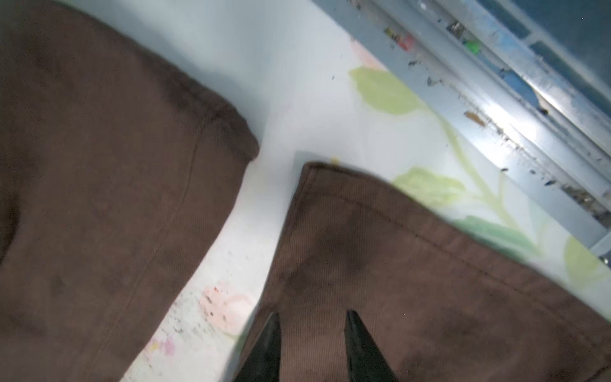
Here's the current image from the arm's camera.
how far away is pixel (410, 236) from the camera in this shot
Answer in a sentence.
Its depth is about 12.3 cm.

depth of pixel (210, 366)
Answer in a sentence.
That's 15.6 cm.

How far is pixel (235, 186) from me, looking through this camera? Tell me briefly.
12.2 cm or so.

